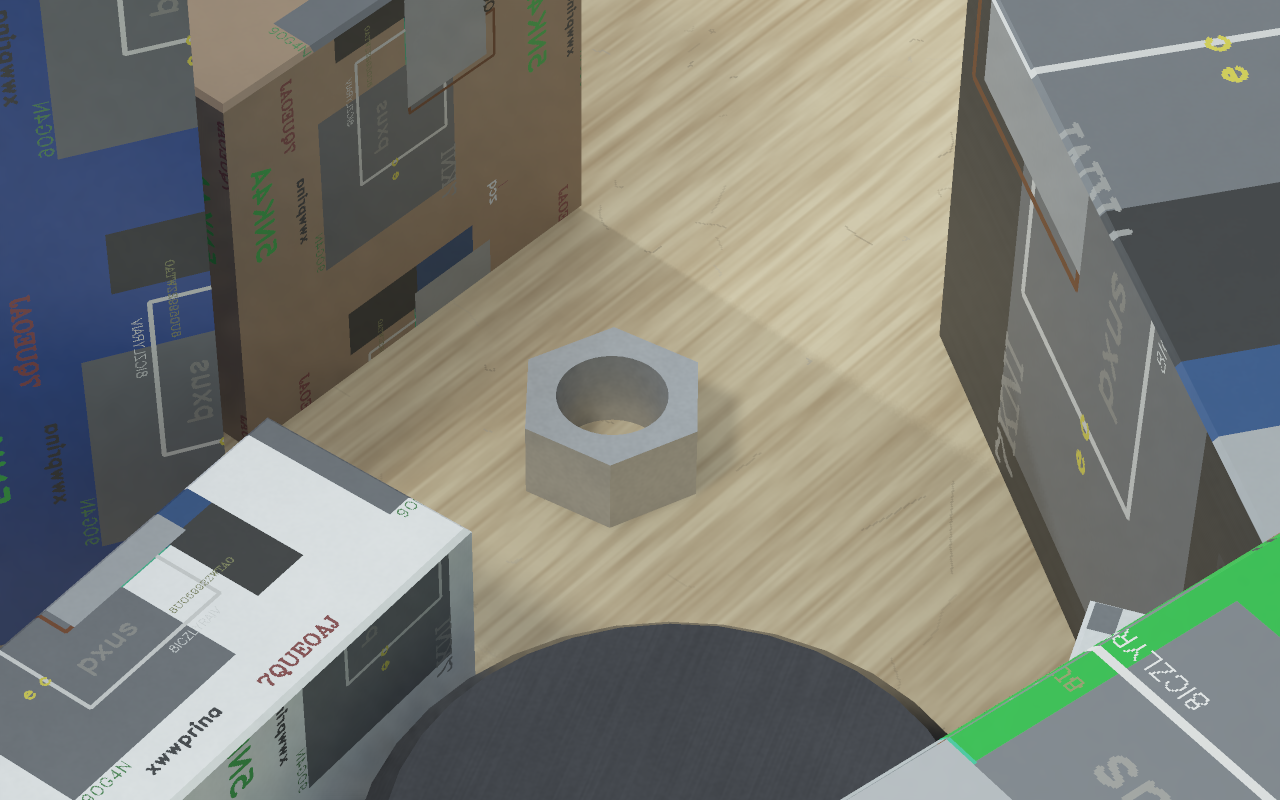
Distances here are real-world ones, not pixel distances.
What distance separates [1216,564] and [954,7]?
19.7 cm

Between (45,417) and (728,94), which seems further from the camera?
(728,94)

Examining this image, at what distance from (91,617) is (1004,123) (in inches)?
5.91

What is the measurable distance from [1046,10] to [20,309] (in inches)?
5.92

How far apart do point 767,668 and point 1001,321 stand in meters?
0.085

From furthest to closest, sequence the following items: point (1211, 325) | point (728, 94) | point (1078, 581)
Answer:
point (728, 94) > point (1078, 581) > point (1211, 325)

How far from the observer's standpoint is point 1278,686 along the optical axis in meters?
0.308

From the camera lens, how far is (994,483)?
63.7cm

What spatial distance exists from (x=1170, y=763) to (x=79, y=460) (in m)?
0.312

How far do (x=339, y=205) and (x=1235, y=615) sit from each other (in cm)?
32.9

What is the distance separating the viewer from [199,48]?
601 mm

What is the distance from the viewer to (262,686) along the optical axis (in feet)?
1.797

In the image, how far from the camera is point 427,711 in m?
0.562

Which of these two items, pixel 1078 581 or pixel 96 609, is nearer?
pixel 96 609

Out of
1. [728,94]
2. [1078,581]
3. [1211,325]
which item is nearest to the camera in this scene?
[1211,325]

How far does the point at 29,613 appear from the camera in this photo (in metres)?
0.608

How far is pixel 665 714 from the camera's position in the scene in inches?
21.92

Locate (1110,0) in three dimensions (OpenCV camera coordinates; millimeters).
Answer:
(67, -57, 598)

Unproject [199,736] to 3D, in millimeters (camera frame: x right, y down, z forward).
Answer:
(-57, 43, 541)

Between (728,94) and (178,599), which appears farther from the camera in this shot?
(728,94)

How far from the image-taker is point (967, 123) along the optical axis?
622mm

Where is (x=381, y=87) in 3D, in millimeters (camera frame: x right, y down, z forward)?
(-38, -46, 619)

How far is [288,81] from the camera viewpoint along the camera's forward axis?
1.970 ft
